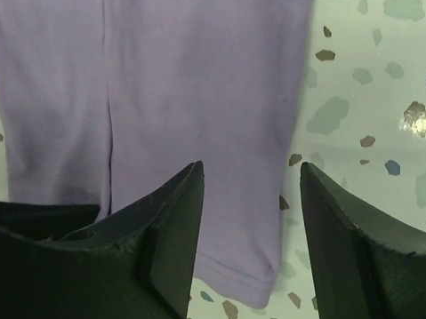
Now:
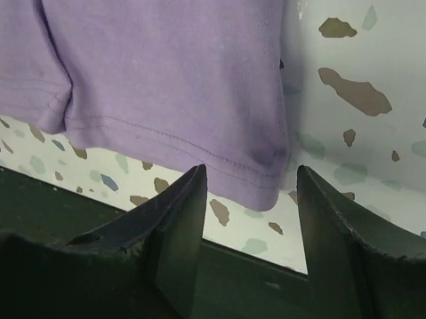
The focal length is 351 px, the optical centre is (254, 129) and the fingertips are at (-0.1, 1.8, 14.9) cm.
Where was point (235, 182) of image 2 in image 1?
[240, 286]
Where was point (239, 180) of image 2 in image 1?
[243, 285]
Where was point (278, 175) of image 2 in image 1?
[272, 282]
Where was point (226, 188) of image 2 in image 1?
[233, 291]
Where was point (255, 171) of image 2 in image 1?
[255, 279]
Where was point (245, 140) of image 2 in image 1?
[248, 256]
